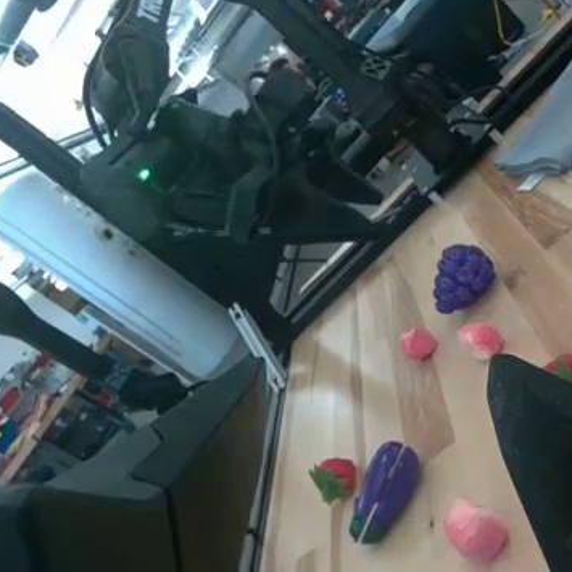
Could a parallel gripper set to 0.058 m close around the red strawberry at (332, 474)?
Yes.
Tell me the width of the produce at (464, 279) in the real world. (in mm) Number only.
51
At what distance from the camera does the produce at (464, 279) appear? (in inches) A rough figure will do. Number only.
18
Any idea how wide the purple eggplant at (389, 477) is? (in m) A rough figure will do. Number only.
0.03
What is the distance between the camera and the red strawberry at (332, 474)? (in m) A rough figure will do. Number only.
0.43
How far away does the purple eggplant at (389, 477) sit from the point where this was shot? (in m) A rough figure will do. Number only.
0.37
